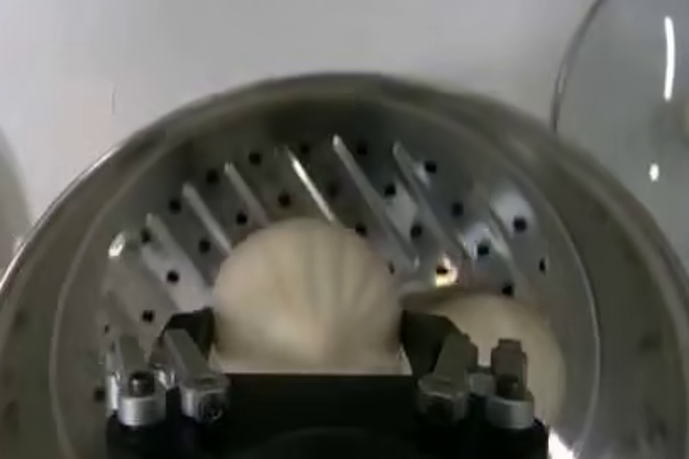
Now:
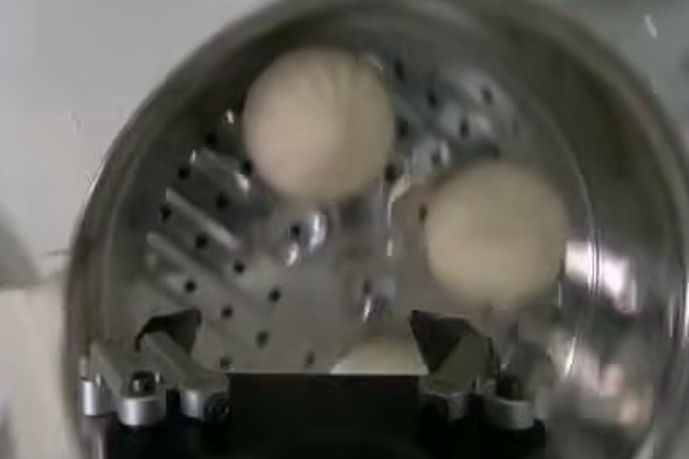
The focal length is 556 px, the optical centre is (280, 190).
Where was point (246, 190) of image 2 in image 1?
[223, 238]
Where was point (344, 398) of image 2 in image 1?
on the gripper
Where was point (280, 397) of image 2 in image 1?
on the gripper
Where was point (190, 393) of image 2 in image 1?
on the gripper
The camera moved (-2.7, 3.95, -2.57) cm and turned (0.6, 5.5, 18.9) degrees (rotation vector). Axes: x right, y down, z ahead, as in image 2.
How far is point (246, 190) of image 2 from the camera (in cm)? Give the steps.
Same point in image 1: (223, 238)
Lens distortion: small
Without the rotation = (223, 238) rotated by (-0.6, -5.5, -18.9) degrees = (189, 269)
Parallax in y = 269 - 190 = 79 px
Pixels from centre = 269 - 190 = 79 px
Depth = (focal length · move down - pixels from centre · move ahead) / parallax = (556 · 3.95 - 79 · (-2.57)) / 79 = (2196.2 - (-203.03)) / 79 = 2399.23 / 79 = 30.4 cm
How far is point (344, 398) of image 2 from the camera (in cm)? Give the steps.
Same point in image 1: it moves with the camera, so can't triangulate
Depth by eye ≈ 15.7 cm
